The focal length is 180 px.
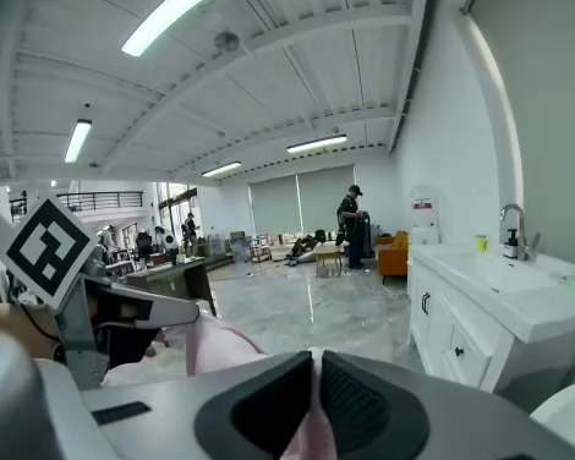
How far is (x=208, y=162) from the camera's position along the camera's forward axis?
4.413 metres

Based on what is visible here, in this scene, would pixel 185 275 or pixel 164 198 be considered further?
pixel 164 198

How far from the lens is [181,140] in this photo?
3.339 meters

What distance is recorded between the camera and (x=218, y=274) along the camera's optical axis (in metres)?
4.785

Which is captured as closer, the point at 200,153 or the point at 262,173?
the point at 200,153

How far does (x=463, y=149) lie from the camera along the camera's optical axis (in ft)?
3.367

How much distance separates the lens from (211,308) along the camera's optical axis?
222.9 cm

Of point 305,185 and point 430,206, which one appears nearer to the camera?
point 430,206

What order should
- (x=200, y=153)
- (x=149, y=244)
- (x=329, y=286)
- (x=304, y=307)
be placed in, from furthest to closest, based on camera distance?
(x=149, y=244) > (x=200, y=153) > (x=329, y=286) > (x=304, y=307)

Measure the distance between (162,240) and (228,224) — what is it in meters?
2.177

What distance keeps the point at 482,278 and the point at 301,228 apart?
4972mm

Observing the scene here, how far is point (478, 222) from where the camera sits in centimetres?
87.8

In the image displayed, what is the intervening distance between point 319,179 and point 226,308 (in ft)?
13.365

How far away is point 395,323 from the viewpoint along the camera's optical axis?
1.385 m

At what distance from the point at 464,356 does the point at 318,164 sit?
527.5 cm

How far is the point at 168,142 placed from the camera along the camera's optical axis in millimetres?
3288

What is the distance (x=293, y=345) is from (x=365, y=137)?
4626mm

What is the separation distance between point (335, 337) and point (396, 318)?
657mm

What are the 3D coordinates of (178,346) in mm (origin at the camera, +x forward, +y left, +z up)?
(1611, 1210, -1175)

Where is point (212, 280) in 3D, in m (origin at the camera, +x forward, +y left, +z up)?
(4.212, 1.816, -1.159)

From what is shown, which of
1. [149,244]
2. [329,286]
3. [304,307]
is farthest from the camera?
[149,244]

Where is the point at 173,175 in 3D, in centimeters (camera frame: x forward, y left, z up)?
(483.6, 316.0, 156.0)

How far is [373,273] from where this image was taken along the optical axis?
3.013m
